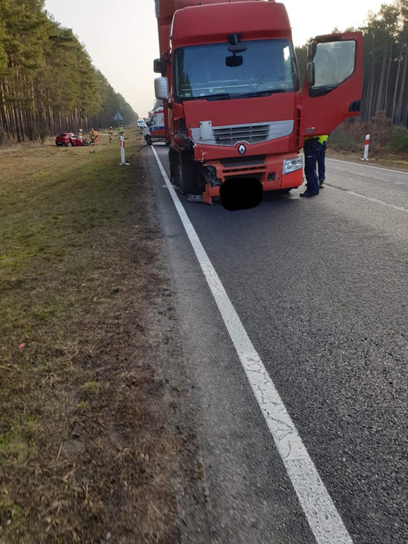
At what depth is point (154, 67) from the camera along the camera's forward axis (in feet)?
29.8

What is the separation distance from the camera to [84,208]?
8.42 m

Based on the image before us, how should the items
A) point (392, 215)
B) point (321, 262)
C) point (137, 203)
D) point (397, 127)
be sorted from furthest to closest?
point (397, 127)
point (137, 203)
point (392, 215)
point (321, 262)

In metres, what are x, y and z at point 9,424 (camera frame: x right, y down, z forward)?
(-1.09, 0.86, 2.21)

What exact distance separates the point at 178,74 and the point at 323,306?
18.5ft

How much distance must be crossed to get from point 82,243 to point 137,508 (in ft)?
15.2

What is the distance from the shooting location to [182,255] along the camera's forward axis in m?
5.06

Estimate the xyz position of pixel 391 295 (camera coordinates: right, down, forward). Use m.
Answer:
(1.73, 0.22, 3.64)

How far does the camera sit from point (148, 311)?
11.6 feet

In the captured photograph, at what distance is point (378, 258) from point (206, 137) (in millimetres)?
3802

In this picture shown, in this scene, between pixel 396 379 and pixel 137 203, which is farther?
pixel 137 203

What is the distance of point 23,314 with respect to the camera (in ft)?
11.6

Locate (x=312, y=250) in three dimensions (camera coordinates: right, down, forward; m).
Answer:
(1.38, -0.28, 5.01)

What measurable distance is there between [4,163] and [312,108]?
20.6m

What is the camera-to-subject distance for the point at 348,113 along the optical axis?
281 inches

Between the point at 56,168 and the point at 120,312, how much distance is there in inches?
688

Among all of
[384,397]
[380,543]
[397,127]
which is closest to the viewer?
[380,543]

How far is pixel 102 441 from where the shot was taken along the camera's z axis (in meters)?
2.06

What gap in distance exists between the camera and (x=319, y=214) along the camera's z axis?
688 cm

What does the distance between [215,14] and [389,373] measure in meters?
7.05

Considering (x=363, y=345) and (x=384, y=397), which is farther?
(x=363, y=345)

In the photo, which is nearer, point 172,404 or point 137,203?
point 172,404

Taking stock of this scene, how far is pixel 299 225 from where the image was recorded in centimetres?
622
